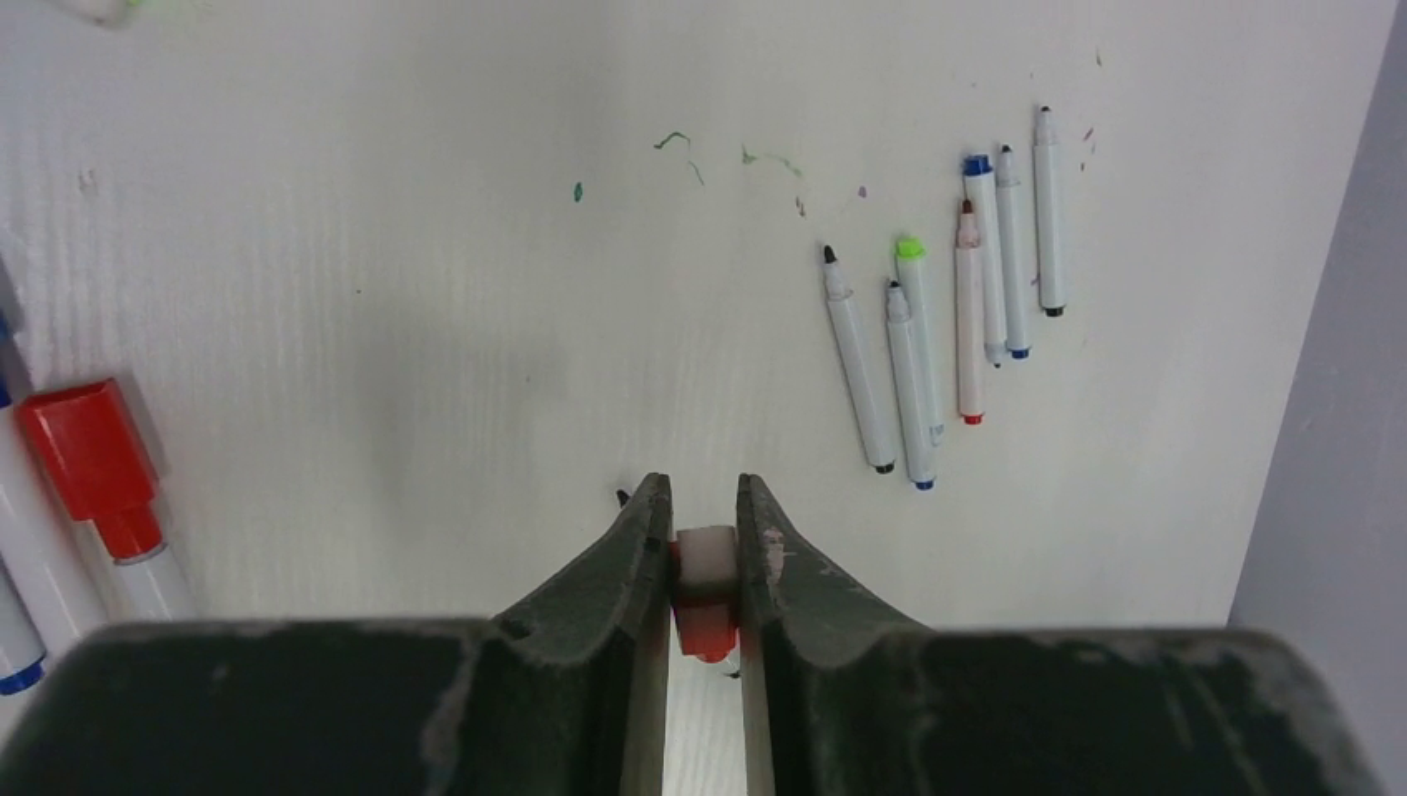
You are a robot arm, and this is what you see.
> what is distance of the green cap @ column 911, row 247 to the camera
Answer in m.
About 0.243 metres.
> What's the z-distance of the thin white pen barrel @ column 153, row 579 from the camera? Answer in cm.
About 14.7 centimetres.
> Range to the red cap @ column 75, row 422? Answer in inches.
About 5.1 inches.
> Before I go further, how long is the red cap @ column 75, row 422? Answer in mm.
About 34 millimetres.
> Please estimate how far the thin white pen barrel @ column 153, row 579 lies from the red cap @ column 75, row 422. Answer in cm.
About 3.7 centimetres.
